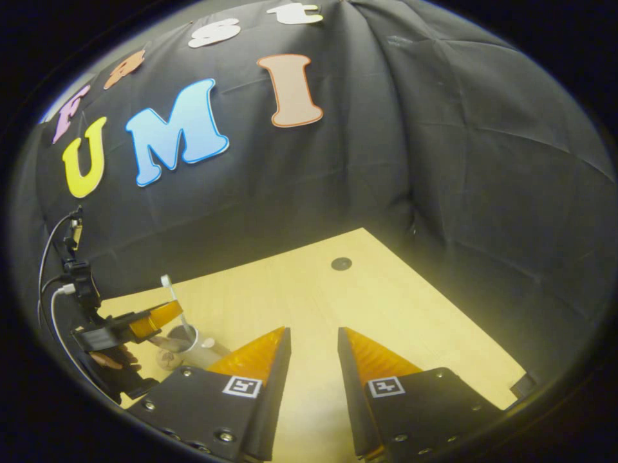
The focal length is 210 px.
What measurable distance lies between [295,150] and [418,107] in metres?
0.405

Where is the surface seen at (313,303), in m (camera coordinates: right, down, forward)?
(0.010, 0.182, 0.433)

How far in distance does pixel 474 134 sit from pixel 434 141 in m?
0.132

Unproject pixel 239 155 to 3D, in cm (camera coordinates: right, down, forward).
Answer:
(-19.8, -24.6, 52.9)

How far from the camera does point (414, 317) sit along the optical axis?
1.084ft

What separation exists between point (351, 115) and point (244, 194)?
1.439 feet

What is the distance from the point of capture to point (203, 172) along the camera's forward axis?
0.521 meters

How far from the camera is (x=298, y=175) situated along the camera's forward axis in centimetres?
60.7

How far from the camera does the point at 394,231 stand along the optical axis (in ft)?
2.385

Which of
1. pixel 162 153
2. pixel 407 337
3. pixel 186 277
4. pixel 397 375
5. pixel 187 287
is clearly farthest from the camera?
pixel 186 277

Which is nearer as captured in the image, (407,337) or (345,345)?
(345,345)

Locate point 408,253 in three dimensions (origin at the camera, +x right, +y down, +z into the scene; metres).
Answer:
(0.390, 0.097, 0.740)

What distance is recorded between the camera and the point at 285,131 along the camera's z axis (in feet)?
1.758

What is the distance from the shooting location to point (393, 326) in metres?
0.329

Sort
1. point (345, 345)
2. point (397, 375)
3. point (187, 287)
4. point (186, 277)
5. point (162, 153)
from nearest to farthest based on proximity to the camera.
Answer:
point (397, 375) → point (345, 345) → point (162, 153) → point (187, 287) → point (186, 277)

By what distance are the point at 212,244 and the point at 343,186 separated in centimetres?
47.7

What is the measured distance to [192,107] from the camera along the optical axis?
42.9cm

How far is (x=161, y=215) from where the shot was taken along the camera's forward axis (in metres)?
0.528

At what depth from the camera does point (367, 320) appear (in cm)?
35.9

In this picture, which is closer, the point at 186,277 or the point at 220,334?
the point at 220,334

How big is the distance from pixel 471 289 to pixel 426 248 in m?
0.230

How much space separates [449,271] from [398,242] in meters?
0.262
